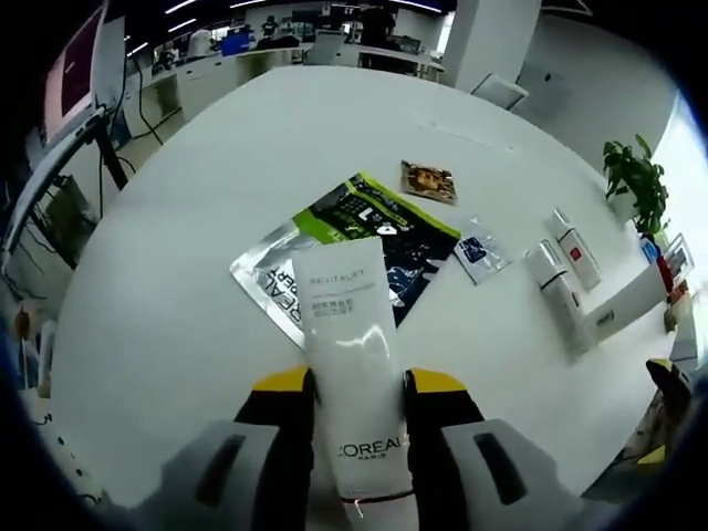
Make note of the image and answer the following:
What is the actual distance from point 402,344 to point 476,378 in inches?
2.43

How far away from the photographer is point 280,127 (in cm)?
29.1

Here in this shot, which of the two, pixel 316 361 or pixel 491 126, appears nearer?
pixel 316 361

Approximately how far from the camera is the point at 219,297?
0.476 ft

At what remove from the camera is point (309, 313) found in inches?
4.27

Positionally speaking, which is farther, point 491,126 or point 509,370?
point 491,126

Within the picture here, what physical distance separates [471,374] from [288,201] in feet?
0.68

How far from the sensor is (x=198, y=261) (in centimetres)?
15.8

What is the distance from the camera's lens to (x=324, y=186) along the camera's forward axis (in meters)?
0.22

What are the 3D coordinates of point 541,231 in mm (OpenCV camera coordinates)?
(242, -43, 237)

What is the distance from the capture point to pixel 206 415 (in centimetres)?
9.9

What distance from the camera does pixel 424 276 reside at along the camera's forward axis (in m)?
0.17

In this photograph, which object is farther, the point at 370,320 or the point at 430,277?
the point at 430,277

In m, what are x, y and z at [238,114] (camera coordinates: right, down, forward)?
(-0.224, -0.278, 0.325)

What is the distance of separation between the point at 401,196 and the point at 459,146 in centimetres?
20.3

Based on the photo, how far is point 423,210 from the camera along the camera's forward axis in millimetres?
218

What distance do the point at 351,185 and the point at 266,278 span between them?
12.1 cm
